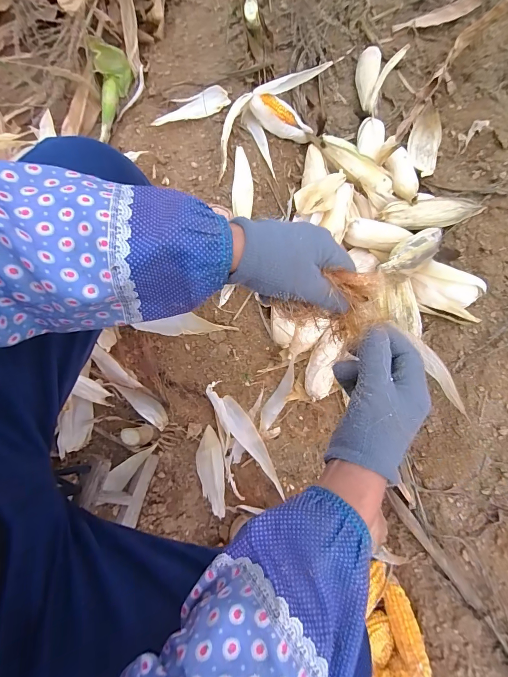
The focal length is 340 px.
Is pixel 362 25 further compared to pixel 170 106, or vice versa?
pixel 362 25

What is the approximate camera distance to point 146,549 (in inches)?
13.53

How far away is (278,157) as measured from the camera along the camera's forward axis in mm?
789

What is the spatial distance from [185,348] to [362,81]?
839mm

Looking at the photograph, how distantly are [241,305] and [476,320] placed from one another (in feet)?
1.600

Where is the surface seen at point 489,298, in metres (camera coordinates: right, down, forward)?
(0.495, -0.088, 0.696)

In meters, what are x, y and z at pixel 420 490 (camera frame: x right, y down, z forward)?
(0.313, 0.279, 0.653)

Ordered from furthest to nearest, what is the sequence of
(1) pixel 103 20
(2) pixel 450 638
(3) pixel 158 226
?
(1) pixel 103 20 > (2) pixel 450 638 > (3) pixel 158 226

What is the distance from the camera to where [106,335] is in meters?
0.630

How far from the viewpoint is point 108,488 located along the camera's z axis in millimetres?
616

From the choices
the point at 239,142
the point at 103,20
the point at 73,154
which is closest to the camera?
the point at 73,154

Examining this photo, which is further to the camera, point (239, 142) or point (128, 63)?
point (128, 63)

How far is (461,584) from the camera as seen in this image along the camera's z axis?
1.977 ft

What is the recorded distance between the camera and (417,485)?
2.159 feet

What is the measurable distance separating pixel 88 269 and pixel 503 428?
29.46 inches

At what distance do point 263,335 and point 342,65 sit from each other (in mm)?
806

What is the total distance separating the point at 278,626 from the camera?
0.212 m

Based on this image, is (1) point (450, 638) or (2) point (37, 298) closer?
(2) point (37, 298)

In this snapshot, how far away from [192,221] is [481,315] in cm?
69.4

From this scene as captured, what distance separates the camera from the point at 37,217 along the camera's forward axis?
0.715ft

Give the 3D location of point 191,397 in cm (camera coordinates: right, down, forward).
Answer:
(-11.9, 10.9, 67.1)

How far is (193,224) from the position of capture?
0.734 feet

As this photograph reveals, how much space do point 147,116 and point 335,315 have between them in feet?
2.693
